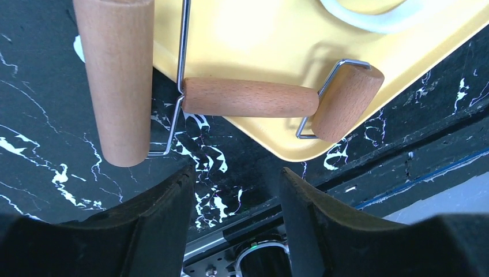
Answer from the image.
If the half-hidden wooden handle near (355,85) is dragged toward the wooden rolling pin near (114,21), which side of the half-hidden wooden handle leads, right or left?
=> left
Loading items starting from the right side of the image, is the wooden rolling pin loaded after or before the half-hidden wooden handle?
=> after
